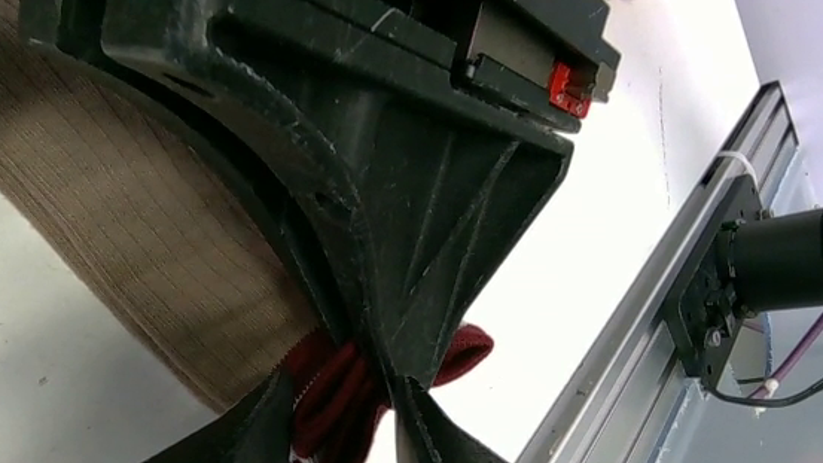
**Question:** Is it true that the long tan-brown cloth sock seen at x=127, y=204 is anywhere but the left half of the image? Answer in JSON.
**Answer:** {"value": "no"}

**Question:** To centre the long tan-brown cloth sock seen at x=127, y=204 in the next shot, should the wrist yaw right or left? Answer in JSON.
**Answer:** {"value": "left"}

